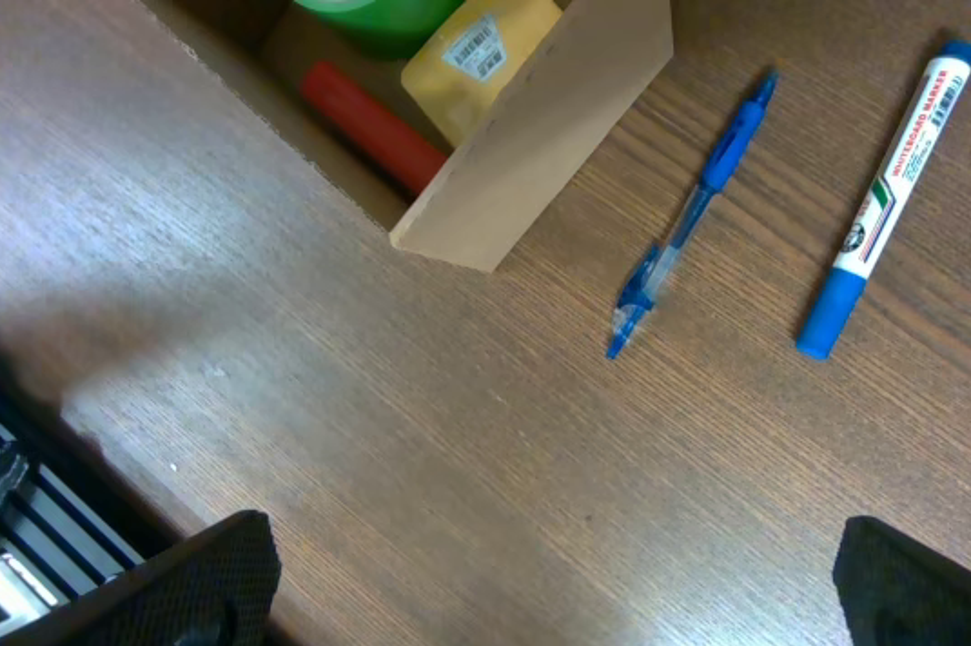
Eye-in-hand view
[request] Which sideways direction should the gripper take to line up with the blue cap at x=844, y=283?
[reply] right
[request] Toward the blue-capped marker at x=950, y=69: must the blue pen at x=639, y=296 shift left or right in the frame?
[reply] right
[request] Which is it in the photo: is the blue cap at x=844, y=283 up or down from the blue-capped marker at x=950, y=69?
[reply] down
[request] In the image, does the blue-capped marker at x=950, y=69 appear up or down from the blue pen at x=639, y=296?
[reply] up
